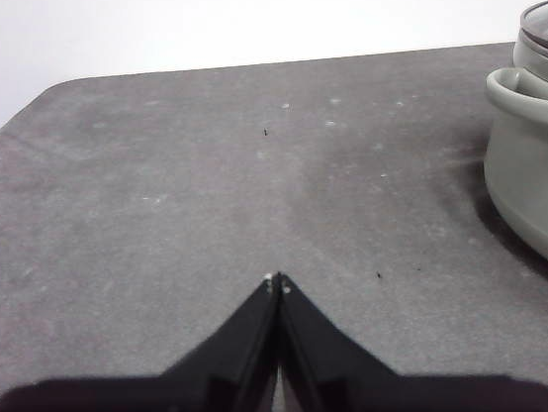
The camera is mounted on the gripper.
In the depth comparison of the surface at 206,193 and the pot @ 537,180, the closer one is the pot @ 537,180.
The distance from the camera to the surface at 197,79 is 0.705 meters.
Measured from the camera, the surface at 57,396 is 0.055 meters away.
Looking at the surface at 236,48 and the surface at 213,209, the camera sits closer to the surface at 213,209.
